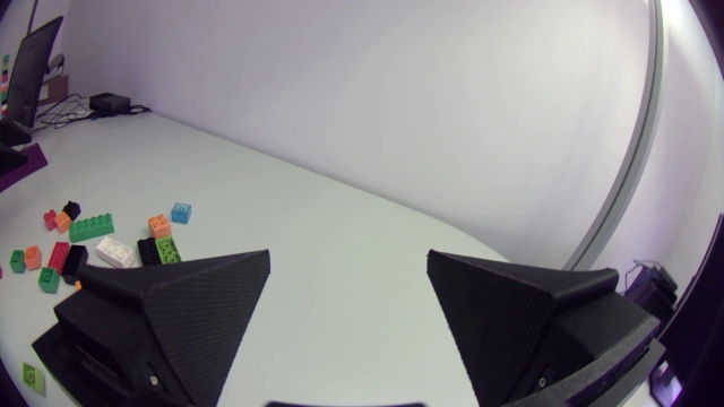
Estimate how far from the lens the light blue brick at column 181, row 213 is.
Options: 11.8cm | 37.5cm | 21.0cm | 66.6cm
37.5cm
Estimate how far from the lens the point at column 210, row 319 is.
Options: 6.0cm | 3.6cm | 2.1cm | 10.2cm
6.0cm
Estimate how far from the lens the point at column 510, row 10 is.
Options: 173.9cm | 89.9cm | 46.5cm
46.5cm
